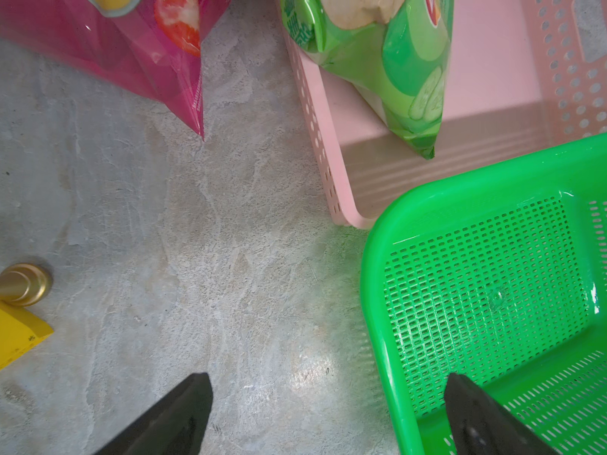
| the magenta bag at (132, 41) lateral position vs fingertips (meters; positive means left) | 0.11 |
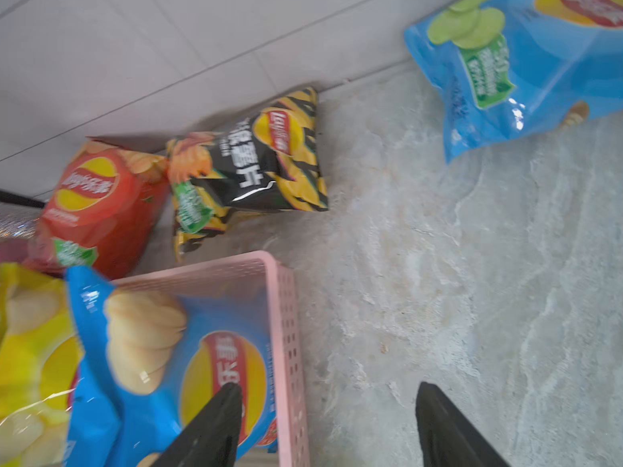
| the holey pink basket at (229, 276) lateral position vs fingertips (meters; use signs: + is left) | 0.12 |
